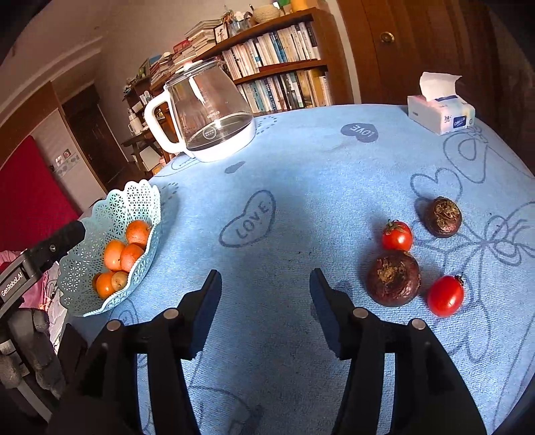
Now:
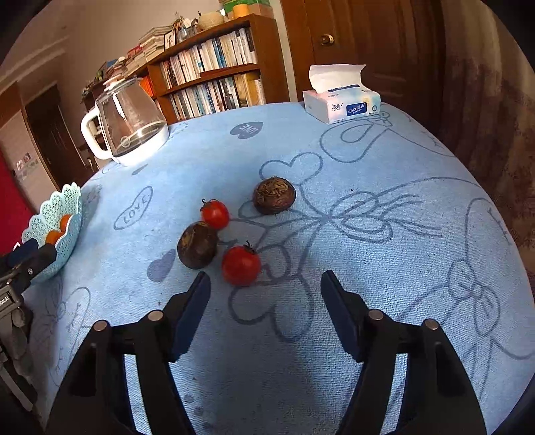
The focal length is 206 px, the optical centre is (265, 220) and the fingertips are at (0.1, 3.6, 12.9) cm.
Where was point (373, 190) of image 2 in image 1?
[503, 214]
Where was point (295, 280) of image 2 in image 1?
[478, 306]
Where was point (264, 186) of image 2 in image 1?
[440, 208]
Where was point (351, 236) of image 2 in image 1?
[502, 261]
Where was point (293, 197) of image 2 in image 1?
[460, 221]
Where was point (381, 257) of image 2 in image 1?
[519, 279]
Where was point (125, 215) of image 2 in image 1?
[237, 228]
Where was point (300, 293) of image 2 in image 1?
[482, 317]
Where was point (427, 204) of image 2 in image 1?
[533, 229]
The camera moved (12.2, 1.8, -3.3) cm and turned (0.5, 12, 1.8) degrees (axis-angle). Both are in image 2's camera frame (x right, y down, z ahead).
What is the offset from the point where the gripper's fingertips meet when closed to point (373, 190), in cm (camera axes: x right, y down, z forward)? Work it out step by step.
Match in image 1: (503, 214)
Lens distortion: too large to triangulate
Depth by eye ≈ 19.0 cm
Right of the camera ≈ 11.1 cm
Down from the camera ≈ -3.0 cm
Offset = (right, down, depth) − fingertips = (11.1, -3.0, 19.0) − (0.1, 3.6, 12.9) = (11.0, -6.6, 6.1) cm
If I closed now, would that point be between the fingertips? no
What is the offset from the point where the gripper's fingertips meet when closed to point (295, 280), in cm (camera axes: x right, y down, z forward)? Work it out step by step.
Match in image 1: (478, 306)
Lens distortion: too large to triangulate
Depth by eye ≈ 14.4 cm
Right of the camera ≈ 2.2 cm
Down from the camera ≈ 4.4 cm
Offset = (right, down, depth) − fingertips = (2.2, 4.4, 14.4) − (0.1, 3.6, 12.9) = (2.1, 0.8, 1.5) cm
If I closed now, would that point be between the fingertips? maybe
